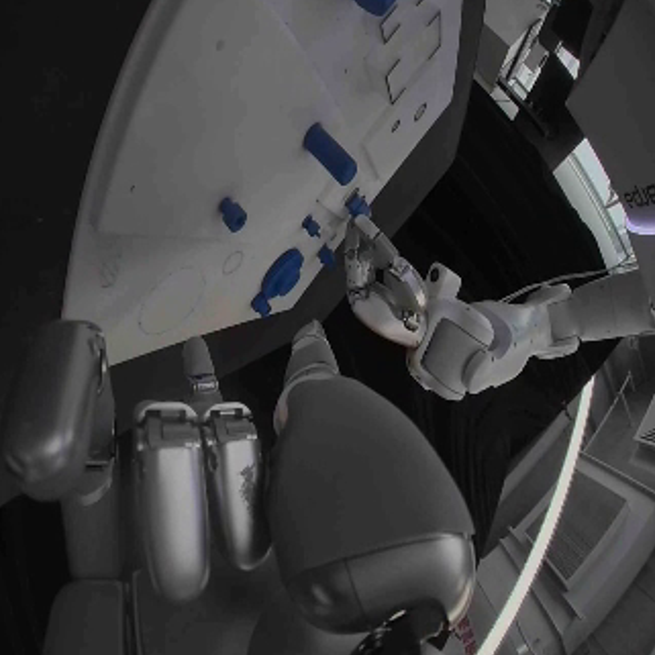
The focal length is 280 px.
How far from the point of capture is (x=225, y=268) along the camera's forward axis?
23.1 cm

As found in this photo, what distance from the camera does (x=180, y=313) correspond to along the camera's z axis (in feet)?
0.714

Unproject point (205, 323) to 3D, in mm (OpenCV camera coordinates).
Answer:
(-128, -6, 269)

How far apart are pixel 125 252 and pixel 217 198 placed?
5.9 cm

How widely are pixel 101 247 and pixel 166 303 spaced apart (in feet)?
0.270

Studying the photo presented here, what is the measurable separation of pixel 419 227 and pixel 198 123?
1.490 m

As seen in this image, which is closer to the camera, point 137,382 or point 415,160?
point 137,382

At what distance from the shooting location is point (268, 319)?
445mm

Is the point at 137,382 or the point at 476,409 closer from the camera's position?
the point at 137,382

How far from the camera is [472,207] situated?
1.369 meters

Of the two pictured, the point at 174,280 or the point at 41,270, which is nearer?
the point at 41,270

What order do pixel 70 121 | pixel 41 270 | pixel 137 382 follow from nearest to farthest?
pixel 70 121 < pixel 41 270 < pixel 137 382

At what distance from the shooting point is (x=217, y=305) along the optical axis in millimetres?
265

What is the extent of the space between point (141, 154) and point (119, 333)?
0.122 m

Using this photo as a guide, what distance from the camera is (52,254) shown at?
0.294ft

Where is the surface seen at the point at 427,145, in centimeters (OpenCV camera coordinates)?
(18.4, -25.8, 44.6)

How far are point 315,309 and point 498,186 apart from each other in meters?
1.305

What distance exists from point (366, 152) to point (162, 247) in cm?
22.5

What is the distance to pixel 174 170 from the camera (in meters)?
0.110

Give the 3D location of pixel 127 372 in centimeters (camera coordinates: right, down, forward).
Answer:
(-18.3, 2.9, 20.6)

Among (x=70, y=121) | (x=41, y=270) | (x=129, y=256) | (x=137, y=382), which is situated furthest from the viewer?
(x=137, y=382)

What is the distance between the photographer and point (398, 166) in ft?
1.349

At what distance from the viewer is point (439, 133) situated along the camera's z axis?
17.62 inches
